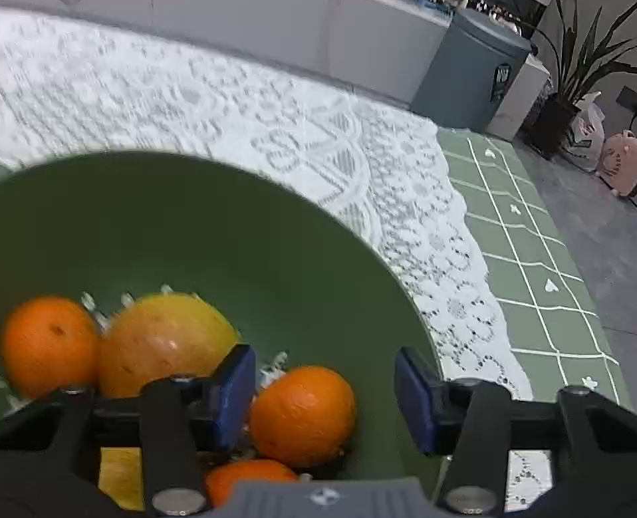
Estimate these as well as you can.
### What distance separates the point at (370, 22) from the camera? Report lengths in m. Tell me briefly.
Around 1.40 m.

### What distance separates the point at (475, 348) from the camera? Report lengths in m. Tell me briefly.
Around 0.31 m.

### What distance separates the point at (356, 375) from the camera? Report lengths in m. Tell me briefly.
Around 0.21 m.

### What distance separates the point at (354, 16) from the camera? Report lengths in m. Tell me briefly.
Around 1.39 m.

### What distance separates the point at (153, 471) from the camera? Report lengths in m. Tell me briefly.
Around 0.06 m.

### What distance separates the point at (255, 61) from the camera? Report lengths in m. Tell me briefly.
Around 1.48 m.

